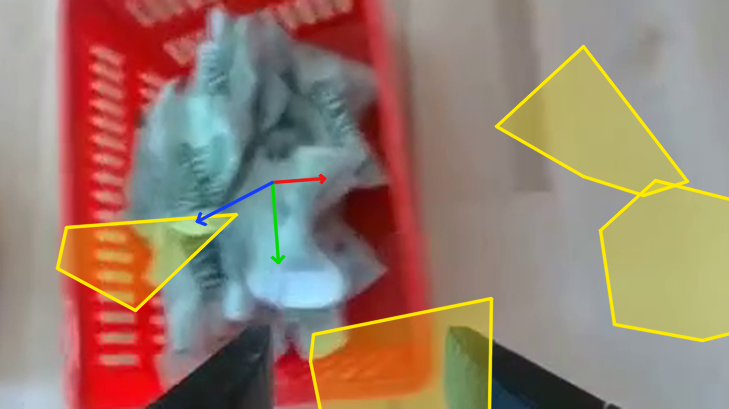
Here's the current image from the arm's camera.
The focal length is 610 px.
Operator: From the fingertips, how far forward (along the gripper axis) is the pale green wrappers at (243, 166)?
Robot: 10.0 centimetres
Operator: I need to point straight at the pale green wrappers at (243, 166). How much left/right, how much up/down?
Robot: 3.0 centimetres left / 1.2 centimetres up
